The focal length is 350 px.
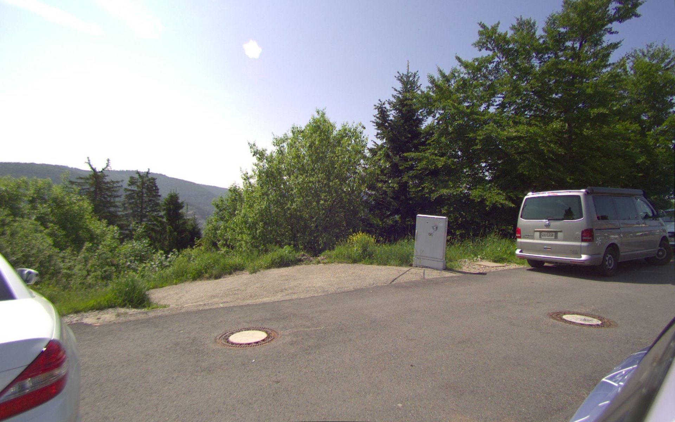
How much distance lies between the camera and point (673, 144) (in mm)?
16589

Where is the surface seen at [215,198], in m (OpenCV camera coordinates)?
(-9.66, -0.69, 28.66)

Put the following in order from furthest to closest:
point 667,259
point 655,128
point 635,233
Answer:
point 655,128, point 667,259, point 635,233

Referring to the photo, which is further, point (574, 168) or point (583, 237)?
point (574, 168)

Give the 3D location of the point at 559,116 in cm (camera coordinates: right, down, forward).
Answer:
(854, -329, 1317)

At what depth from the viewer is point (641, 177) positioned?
16184 millimetres

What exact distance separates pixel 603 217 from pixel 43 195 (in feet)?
61.5

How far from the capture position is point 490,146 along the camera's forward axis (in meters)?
13.1

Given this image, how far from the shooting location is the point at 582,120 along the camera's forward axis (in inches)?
492

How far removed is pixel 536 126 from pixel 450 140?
3791mm

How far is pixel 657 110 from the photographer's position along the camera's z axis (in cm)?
1688

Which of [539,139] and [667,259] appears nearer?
[667,259]

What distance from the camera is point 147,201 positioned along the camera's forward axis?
55684mm

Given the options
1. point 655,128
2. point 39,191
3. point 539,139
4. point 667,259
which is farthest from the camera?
point 655,128

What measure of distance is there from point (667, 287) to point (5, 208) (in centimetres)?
1933

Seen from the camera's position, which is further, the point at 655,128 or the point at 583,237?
the point at 655,128

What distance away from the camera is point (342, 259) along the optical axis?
9.81m

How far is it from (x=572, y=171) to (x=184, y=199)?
30.3m

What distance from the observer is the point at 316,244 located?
14.4 m

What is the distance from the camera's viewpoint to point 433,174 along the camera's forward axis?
14.4m

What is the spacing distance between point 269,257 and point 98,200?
171 feet

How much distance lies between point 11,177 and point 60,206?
1879 mm

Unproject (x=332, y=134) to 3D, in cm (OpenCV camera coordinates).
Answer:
(-2, -316, 1587)
